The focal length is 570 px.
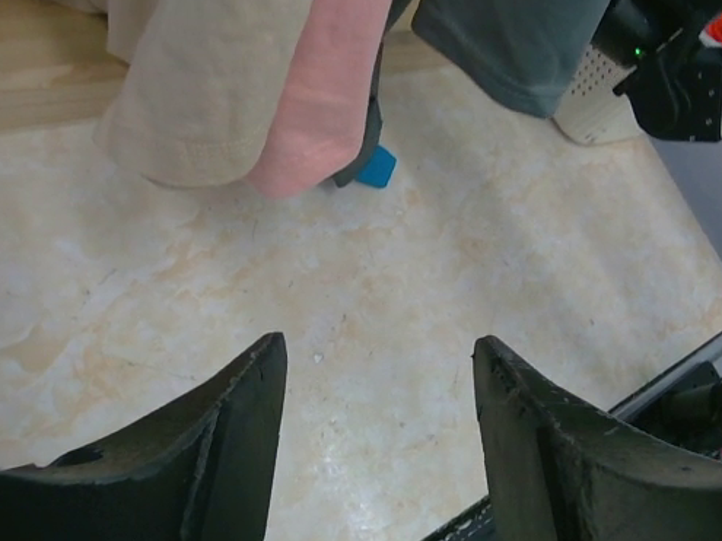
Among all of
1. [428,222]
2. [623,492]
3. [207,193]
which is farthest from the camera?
[428,222]

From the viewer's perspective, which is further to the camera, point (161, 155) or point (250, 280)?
point (250, 280)

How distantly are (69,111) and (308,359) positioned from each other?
267 millimetres

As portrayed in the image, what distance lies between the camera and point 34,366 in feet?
1.261

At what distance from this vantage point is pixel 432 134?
0.615 metres

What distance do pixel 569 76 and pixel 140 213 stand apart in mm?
330

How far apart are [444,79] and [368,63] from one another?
42.3 centimetres

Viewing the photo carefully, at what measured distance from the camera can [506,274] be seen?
0.584 meters

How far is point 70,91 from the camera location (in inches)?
16.66

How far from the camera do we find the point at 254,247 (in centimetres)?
48.2

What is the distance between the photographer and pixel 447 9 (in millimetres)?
288

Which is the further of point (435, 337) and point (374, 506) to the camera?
point (435, 337)

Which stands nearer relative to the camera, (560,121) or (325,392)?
(325,392)

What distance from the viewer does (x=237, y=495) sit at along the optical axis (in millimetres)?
101

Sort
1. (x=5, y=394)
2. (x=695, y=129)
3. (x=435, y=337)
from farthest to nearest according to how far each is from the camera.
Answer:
(x=435, y=337)
(x=695, y=129)
(x=5, y=394)

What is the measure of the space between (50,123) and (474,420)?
426 millimetres

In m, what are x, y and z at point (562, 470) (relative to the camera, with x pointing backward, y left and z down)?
(-0.077, -0.028, 0.027)

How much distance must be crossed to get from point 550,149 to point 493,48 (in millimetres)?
443

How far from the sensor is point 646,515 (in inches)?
2.06

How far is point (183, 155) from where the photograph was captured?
0.246 metres

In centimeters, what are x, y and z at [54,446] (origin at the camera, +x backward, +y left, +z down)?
(-37.2, 19.9, 11.5)

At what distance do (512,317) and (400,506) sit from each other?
0.220m

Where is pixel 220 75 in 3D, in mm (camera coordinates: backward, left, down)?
(-220, 54, -75)
